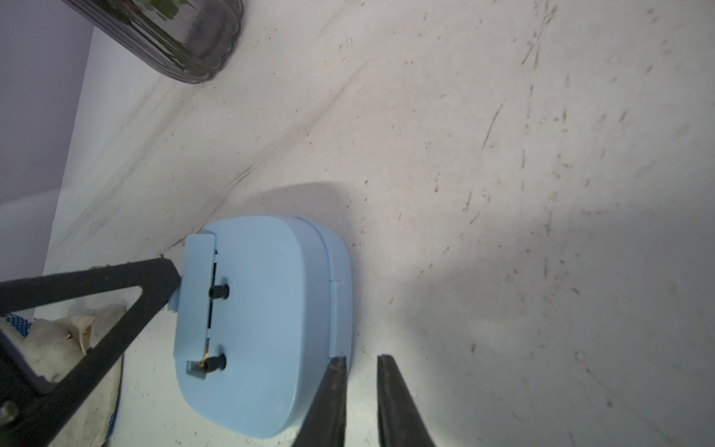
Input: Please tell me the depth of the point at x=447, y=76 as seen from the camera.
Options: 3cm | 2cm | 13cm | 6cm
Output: 13cm
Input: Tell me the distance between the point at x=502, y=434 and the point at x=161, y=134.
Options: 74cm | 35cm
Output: 35cm
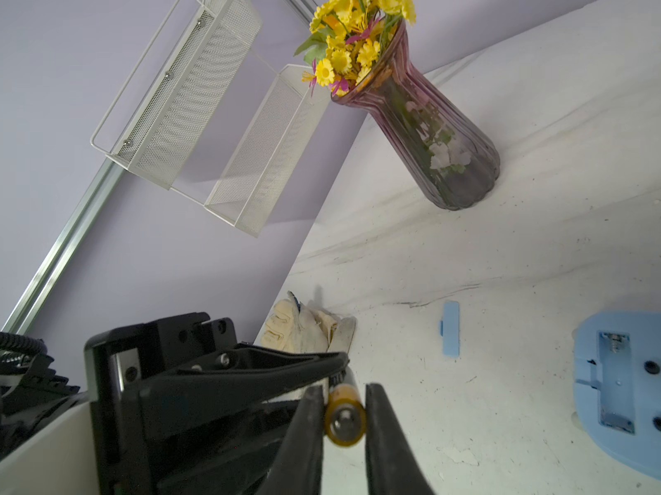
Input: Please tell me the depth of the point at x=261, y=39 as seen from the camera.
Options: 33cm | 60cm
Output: 60cm
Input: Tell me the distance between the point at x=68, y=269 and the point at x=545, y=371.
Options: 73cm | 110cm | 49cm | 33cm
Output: 73cm
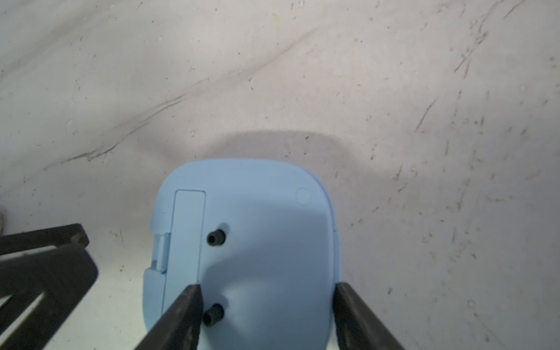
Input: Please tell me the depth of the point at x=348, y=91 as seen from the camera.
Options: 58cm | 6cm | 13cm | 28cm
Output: 13cm
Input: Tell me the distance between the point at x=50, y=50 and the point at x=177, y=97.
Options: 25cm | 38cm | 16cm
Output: 16cm
